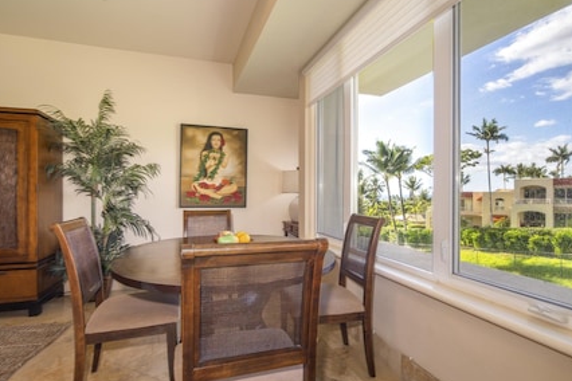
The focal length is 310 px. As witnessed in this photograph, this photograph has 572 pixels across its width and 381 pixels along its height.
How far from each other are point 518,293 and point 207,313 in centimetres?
127

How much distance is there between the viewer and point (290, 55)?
3010 millimetres

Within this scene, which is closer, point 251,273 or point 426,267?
point 251,273

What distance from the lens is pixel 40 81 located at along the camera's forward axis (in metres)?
3.45

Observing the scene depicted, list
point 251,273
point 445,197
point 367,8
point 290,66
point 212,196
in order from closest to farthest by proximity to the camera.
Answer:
point 251,273 < point 445,197 < point 367,8 < point 290,66 < point 212,196

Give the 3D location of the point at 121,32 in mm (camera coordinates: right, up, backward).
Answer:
(-1695, 1619, -3299)

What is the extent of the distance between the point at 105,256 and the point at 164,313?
188cm

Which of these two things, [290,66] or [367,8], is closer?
[367,8]

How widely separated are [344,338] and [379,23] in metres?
2.17

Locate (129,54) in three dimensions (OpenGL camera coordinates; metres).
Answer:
(-1.81, 1.57, -3.70)

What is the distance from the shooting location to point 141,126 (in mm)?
3722

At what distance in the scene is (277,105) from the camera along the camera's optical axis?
167 inches

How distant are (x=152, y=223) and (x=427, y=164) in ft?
10.3

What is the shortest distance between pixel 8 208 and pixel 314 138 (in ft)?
9.72

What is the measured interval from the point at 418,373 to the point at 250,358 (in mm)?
1170

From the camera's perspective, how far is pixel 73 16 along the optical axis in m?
3.03

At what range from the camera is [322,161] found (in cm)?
321

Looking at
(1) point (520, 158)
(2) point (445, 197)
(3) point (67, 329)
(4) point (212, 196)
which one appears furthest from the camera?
(4) point (212, 196)

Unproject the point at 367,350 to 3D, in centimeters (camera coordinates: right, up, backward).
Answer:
(49, -97, -181)

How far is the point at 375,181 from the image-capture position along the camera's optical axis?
2435 mm

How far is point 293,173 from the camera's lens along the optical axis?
377 cm

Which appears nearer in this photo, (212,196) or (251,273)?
(251,273)

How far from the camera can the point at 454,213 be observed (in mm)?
1611
